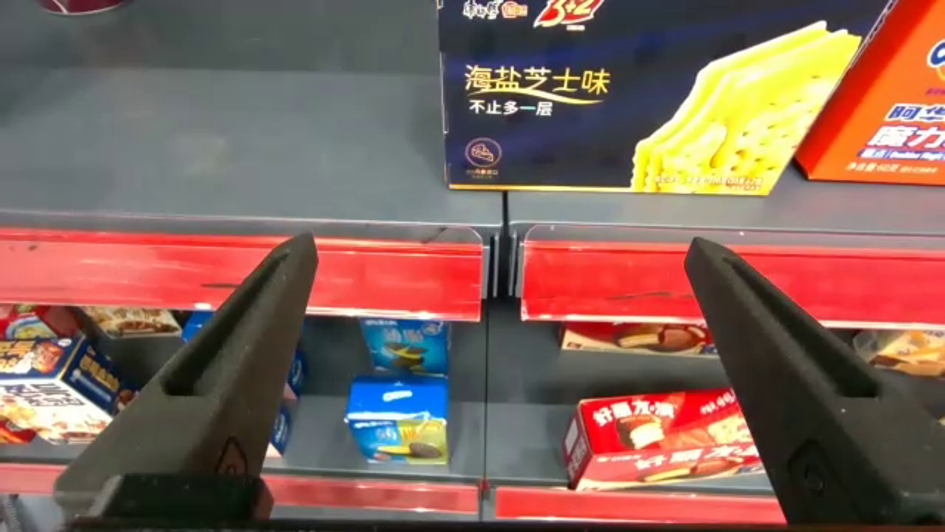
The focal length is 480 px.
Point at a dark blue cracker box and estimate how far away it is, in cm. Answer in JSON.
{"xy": [399, 405], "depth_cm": 48.4}
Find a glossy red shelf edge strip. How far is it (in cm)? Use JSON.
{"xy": [523, 503], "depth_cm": 55.3}
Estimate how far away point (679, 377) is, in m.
0.63
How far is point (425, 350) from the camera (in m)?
0.58
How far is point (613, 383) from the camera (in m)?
0.62
